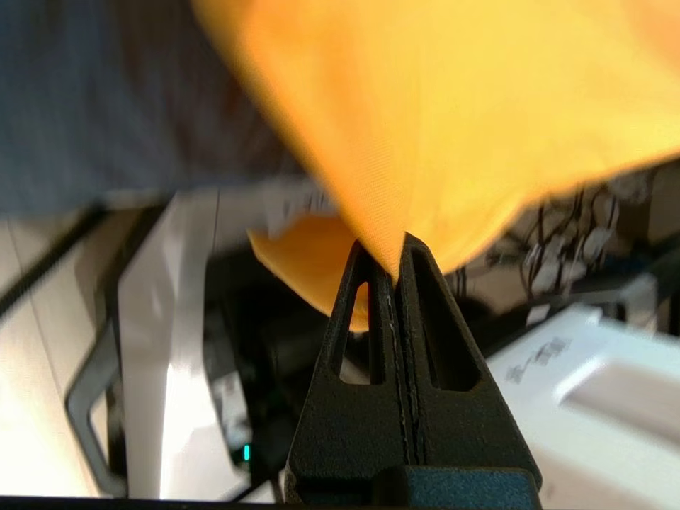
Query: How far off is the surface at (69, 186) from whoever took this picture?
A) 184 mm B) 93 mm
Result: A
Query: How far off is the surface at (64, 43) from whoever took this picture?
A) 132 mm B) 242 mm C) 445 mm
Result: A
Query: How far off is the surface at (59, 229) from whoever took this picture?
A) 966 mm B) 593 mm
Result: B
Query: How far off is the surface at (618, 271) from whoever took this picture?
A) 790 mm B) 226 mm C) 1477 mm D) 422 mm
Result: D
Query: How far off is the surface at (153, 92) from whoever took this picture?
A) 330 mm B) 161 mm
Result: B
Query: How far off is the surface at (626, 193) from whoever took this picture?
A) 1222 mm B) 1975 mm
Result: A
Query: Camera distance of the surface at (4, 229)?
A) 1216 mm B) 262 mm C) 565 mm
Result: C
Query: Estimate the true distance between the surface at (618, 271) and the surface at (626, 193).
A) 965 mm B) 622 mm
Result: A
